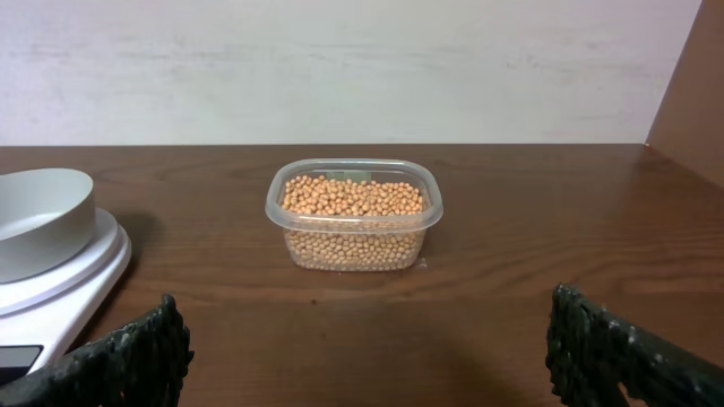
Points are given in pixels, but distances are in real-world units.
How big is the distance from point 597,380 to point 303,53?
0.54 meters

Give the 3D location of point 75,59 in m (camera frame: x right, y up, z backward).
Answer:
(-0.400, 0.201, -0.512)

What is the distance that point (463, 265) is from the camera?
1.189 ft

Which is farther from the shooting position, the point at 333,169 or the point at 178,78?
the point at 178,78

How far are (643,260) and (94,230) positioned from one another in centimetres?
52.4

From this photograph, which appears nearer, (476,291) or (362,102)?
(476,291)

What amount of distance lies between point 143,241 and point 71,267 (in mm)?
94

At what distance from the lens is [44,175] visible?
12.81 inches

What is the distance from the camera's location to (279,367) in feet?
0.86

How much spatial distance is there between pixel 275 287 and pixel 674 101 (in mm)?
681

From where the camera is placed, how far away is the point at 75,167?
0.52 metres

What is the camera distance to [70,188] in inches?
12.69

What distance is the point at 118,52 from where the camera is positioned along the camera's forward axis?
0.51 metres

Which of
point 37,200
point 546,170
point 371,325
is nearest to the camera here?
point 371,325

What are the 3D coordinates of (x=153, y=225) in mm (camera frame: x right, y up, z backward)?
(-228, -26, -405)

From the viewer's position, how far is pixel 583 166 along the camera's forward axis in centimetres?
56.0

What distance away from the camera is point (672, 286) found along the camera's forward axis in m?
0.34

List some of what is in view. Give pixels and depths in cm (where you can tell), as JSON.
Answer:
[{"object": "brown side panel", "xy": [692, 91], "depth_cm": 55.8}, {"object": "tub", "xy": [353, 215]}]
